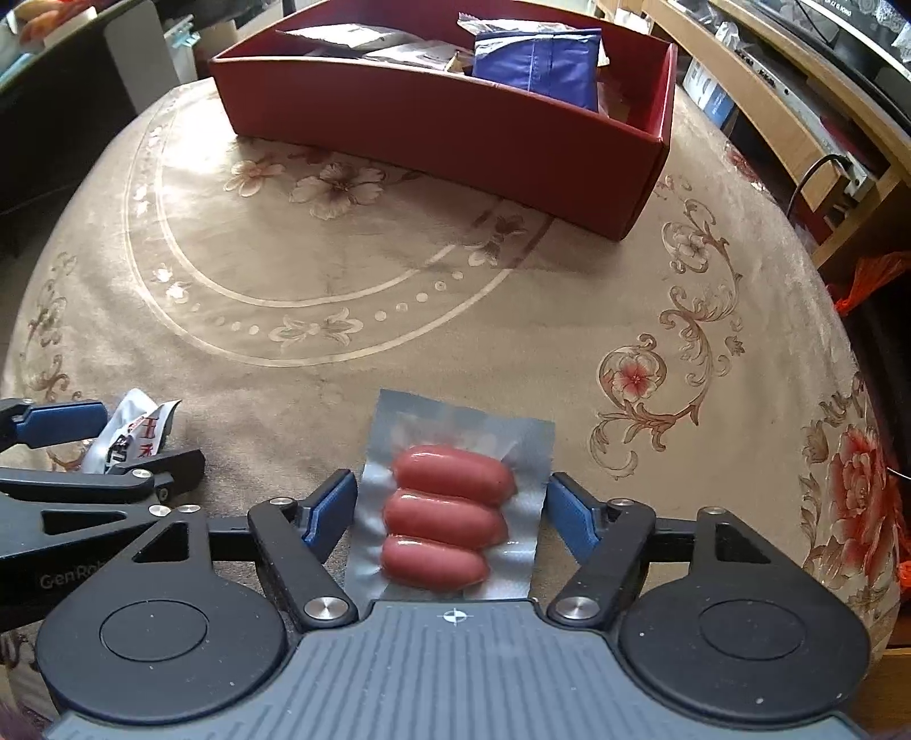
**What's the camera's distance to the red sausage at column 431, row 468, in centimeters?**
It's about 13.3 cm away.

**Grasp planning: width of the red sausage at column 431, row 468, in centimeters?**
Approximately 1.5 cm.

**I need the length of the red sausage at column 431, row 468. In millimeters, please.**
Around 39 mm, longest side.

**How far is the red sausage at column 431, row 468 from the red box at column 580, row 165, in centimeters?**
Estimated: 14.9 cm.

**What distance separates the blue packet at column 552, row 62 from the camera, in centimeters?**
The camera is 17.7 cm from the blue packet at column 552, row 62.

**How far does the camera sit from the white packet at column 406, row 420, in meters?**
Depth: 0.140 m.

